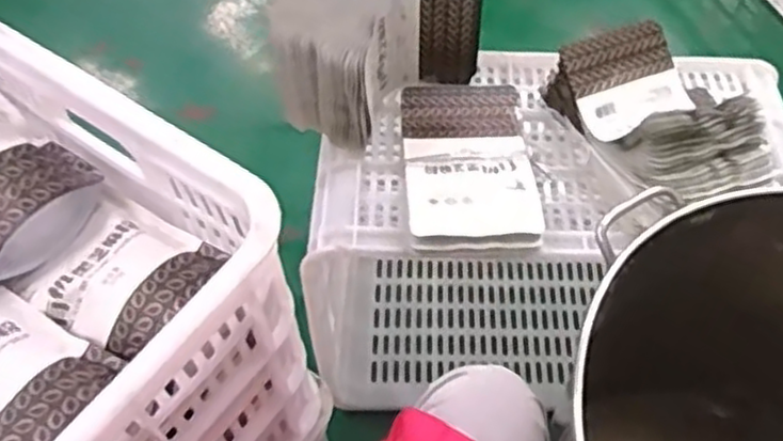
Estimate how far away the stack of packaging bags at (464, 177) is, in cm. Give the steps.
Endpoints: (472, 85), (472, 249)
True size ~ 17.8 cm
Size in pixels = 249 - 85 = 164 px
Focal length ~ 770 px
Distance from the camera = focal length * true size / size in pixels = 770 * 17.8 / 164 = 83.6 cm
